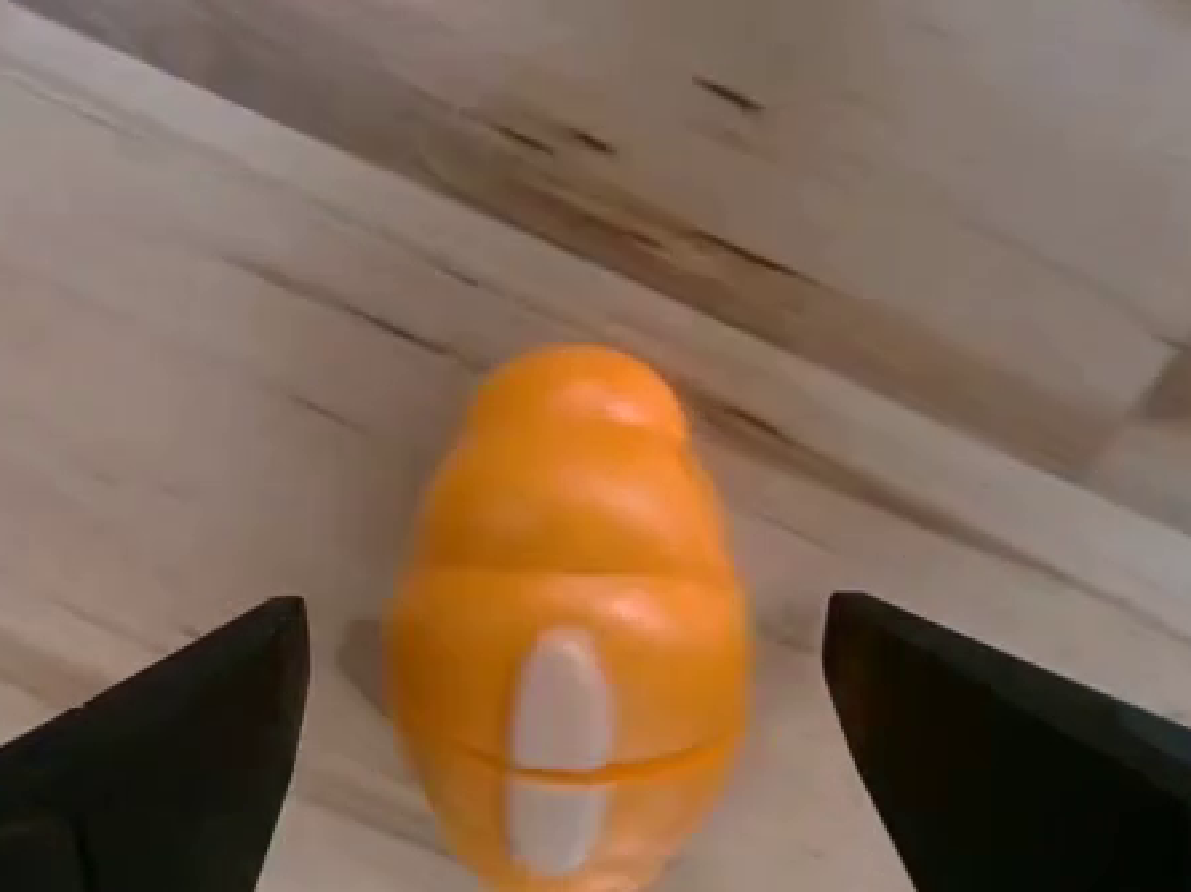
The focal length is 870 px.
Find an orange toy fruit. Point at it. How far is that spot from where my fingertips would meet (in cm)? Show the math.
Where the fingertips would meet: at (578, 630), depth ≈ 10.9 cm
Orange toy fruit: at (570, 650), depth ≈ 8.6 cm
Ahead = object depth − fingertip depth = 8.6 − 10.9 = -2.3 cm
Right of the fingertips ≈ -0.3 cm
Down from the fingertips ≈ -0.2 cm
Distance = √(ahead² + right² + down²) = √((-2.3)² + (-0.3)² + (-0.2)²) = 2.3 cm
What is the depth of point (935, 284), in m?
0.096
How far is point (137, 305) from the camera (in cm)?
11.0
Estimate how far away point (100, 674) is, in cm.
13.5
